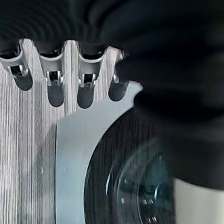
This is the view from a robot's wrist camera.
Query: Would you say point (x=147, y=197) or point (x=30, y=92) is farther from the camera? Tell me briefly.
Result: Out of point (x=147, y=197) and point (x=30, y=92), the one further from the camera is point (x=30, y=92).
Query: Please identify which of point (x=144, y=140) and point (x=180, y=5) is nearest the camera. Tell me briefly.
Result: Depth-wise, of point (x=144, y=140) and point (x=180, y=5), the nearer is point (x=180, y=5).
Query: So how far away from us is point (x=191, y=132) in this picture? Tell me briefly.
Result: The camera is separated from point (x=191, y=132) by 0.076 metres.
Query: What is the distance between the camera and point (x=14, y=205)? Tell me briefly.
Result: The distance between the lens and point (x=14, y=205) is 0.575 metres.
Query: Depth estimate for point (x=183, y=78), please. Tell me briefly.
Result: Point (x=183, y=78) has a depth from the camera of 0.067 metres.
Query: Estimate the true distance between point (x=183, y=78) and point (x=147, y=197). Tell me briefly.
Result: The actual distance between point (x=183, y=78) and point (x=147, y=197) is close to 0.499 metres.
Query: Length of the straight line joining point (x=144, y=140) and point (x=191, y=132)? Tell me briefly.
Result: Taking depth into account, point (x=144, y=140) and point (x=191, y=132) are 0.438 metres apart.
